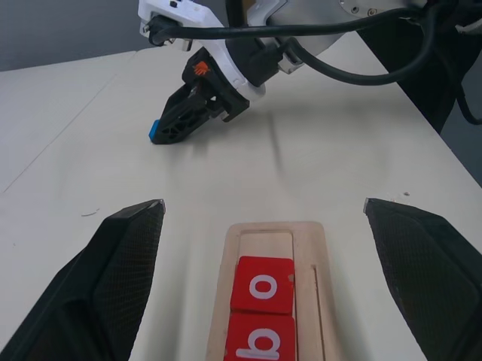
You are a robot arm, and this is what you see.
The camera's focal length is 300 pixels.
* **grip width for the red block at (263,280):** 3.1 cm
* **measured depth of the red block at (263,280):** 15.3 cm
